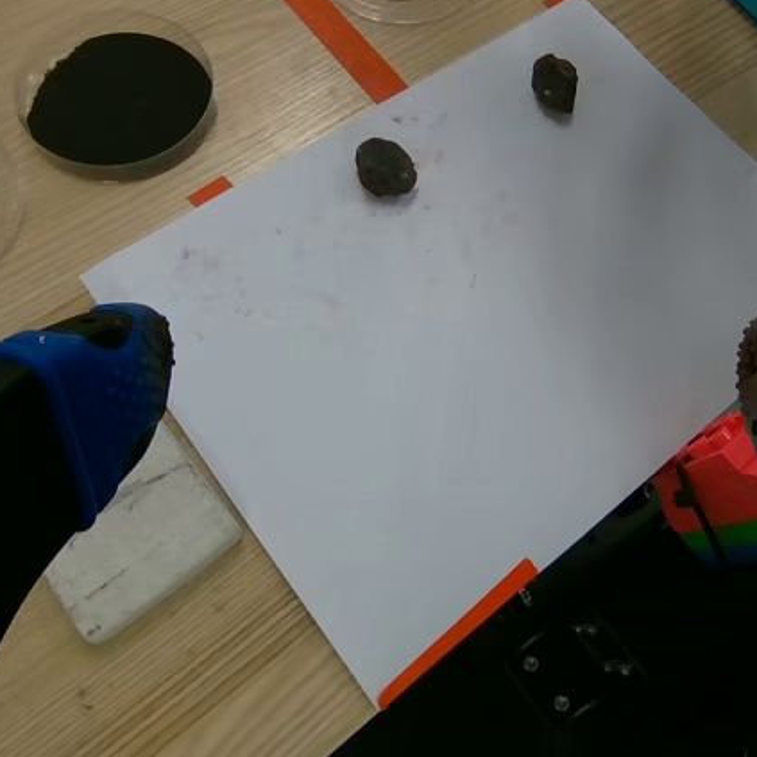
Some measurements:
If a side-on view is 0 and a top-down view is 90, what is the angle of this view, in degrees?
Approximately 71 deg.
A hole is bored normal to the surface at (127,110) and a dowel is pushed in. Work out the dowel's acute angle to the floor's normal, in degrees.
Approximately 1 deg.
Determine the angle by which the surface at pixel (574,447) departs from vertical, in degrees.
Approximately 90 deg.
